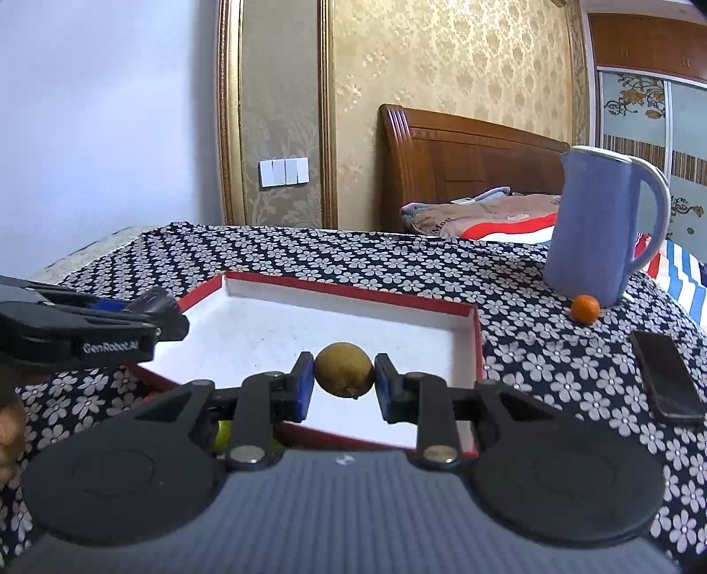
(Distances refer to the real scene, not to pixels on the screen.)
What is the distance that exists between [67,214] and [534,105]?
8.375ft

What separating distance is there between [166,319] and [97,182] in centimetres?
101.6

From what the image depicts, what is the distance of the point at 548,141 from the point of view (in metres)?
1.813

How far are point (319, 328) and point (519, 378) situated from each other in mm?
219

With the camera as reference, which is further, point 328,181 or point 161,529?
point 328,181

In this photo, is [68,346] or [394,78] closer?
[68,346]

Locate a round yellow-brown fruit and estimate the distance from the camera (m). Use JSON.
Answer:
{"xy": [344, 369], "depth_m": 0.131}

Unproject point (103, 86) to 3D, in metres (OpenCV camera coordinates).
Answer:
(-0.798, -0.639, 0.727)

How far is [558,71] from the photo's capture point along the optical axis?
1.739m

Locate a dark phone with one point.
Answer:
[667, 375]

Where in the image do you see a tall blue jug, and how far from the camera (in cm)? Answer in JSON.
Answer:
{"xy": [605, 229], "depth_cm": 36.7}

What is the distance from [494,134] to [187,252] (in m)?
1.593

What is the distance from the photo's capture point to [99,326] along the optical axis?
0.112 meters

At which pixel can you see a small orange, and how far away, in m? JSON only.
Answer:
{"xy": [585, 309], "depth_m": 0.347}

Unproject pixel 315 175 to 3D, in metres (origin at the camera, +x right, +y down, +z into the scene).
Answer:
(-0.103, -0.377, 1.157)

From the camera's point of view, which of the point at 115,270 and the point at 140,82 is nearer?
the point at 115,270

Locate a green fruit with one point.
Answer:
(223, 435)

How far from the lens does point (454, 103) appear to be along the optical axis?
4.586 ft

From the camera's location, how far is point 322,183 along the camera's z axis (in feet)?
3.872

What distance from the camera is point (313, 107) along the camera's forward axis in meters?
1.056

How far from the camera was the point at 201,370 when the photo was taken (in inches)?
11.76

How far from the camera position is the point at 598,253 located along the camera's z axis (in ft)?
1.252
